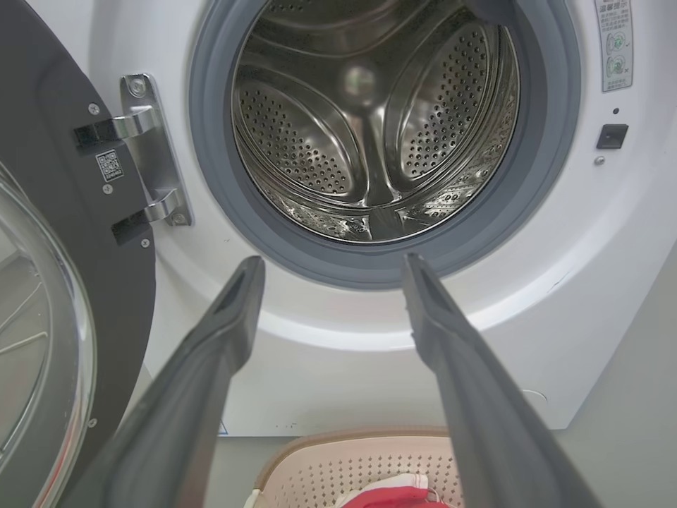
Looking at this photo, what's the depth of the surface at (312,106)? The estimated depth of the surface at (312,106) from the camera is 25.6 inches.
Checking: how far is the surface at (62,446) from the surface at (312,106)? Measured point to point, the surface at (62,446) and the surface at (312,106) are 23.9 inches apart.
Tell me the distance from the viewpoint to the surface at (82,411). The camera sees the surface at (82,411) at a depth of 7.5 inches.
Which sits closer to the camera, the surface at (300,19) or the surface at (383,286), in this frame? When the surface at (300,19) and the surface at (383,286) are compared by distance to the camera, the closer is the surface at (383,286).
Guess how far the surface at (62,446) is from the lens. Measured from the camera, the surface at (62,446) is 7.4 inches away.
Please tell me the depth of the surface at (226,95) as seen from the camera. The camera sees the surface at (226,95) at a depth of 11.7 inches.
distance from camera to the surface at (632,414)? The surface at (632,414) sits 22.8 inches from the camera.
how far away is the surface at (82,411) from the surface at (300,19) From the surface at (300,19) to the surface at (82,411) it is 24.1 inches.
